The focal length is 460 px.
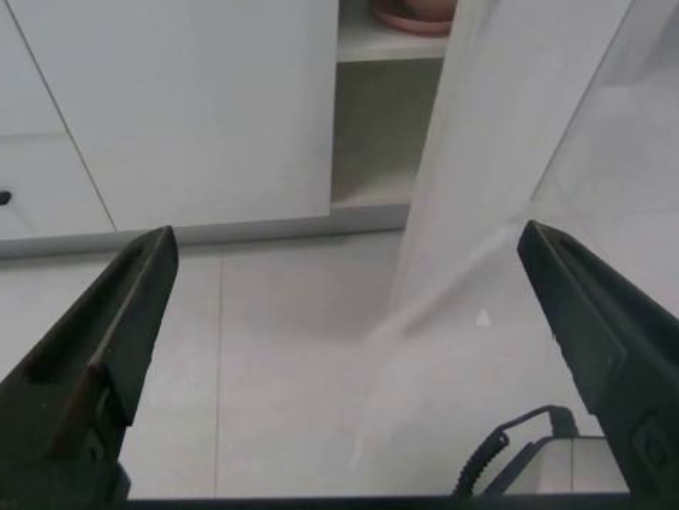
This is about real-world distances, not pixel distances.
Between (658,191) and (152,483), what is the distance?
4.138 ft

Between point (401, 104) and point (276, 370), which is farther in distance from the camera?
point (401, 104)

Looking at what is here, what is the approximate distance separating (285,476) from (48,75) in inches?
24.75

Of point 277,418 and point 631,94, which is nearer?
point 277,418

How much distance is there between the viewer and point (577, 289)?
0.101m

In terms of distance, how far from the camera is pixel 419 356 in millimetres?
799

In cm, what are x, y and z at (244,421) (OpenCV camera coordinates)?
(-15.1, 25.8, 70.0)

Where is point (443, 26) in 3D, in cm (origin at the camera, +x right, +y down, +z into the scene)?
(14.5, -32.4, 65.9)

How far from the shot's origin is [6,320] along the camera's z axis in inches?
30.25

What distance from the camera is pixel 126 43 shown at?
55.1 centimetres

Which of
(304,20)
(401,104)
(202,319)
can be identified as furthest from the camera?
(401,104)

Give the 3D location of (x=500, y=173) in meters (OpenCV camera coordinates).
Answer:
(0.280, -0.144, 0.828)

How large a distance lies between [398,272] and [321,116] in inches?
14.04

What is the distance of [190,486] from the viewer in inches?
25.06

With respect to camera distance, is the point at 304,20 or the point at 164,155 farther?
the point at 164,155

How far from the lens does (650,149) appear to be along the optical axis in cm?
125.6

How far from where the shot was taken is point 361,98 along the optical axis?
1.043m

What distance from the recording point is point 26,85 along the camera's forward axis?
0.566 metres

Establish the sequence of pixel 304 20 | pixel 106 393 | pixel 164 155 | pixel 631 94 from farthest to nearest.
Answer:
pixel 631 94, pixel 164 155, pixel 304 20, pixel 106 393

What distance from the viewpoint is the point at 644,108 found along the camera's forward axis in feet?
4.532

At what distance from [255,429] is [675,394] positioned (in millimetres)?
690

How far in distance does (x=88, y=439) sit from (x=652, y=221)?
126.6 centimetres

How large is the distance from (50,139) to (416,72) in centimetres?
82.4
